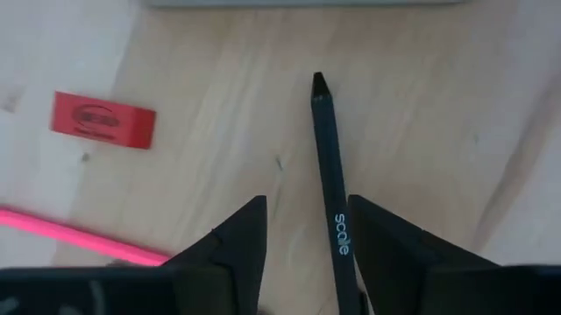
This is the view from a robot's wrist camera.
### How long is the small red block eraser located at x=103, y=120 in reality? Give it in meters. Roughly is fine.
That's around 0.05 m.

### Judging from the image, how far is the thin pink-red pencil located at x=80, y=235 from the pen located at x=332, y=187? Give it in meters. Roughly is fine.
That's roughly 0.13 m.

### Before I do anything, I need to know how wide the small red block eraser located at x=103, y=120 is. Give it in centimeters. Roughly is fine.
That'd be about 2 cm.

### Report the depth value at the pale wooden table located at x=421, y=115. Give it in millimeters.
Looks like 128 mm.

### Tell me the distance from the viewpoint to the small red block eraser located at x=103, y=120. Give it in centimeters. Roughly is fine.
It's roughly 14 cm from the lens.

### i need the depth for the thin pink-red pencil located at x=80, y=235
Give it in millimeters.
About 145 mm from the camera.

